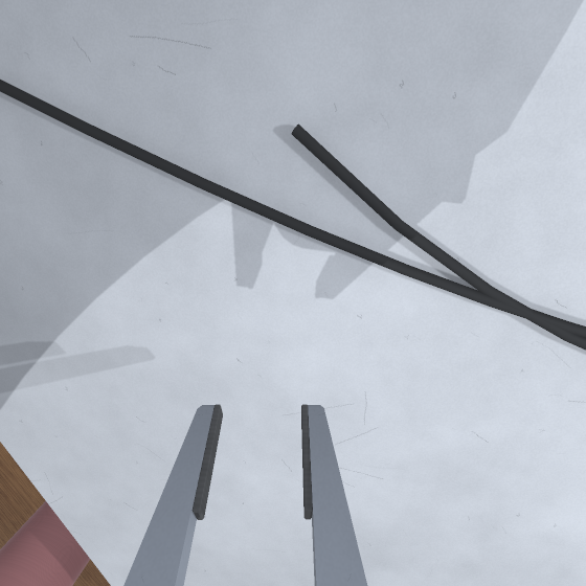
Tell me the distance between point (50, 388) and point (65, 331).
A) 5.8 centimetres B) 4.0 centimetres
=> B)
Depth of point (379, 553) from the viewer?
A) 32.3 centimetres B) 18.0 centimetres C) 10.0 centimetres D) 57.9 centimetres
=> B)
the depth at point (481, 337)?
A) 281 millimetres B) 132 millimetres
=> B)
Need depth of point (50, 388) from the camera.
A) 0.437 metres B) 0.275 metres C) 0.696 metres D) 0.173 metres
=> D)
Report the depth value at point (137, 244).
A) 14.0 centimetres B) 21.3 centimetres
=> A)
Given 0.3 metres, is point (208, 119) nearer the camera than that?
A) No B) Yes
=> B)
